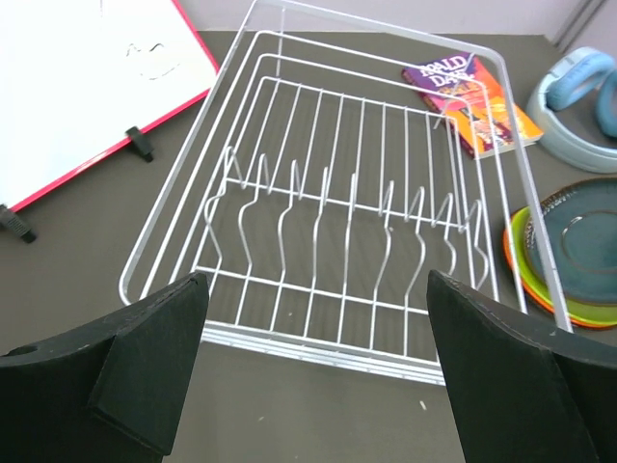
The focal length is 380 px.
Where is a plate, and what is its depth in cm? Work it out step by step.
Location: (579, 212)
Opposite edges: (578, 182), (578, 301)
Size in the image = 301 - 182 = 119 px
True size ≈ 13.4 cm
Distance from the camera = focal length × true size / size in the image = 380 × 13.4 / 119 = 42.8 cm
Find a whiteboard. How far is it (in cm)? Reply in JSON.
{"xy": [93, 69], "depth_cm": 38.8}
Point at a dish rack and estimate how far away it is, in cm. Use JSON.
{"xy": [292, 149], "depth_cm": 46.8}
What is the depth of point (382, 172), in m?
0.469
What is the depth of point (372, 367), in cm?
33.4
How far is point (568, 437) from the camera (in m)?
0.066
